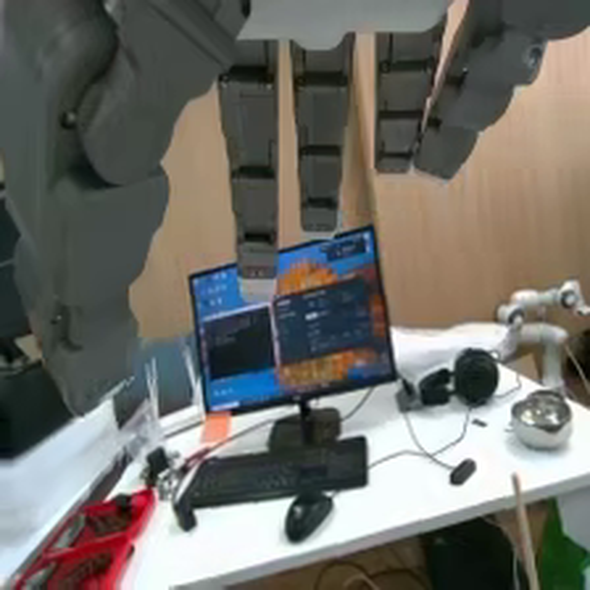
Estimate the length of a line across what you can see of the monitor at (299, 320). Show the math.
Physical size ≈ 53.7 cm
Opposite edges: (198, 341), (387, 303)
Apparent size = sqrt((387 - 198)^2 + (341 - 303)^2) = 193 px
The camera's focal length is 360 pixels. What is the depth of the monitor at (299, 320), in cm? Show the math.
Distance from the camera = focal length * physical size / apparent size = 360 * 53.7 / 193 = 100.2 cm
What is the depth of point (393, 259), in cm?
260.8
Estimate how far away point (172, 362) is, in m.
2.40
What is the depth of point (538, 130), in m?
2.60
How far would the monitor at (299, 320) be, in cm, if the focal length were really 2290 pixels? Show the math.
Distance from the camera = focal length * physical size / apparent size = 2290 * 53.7 / 193 = 637.2 cm
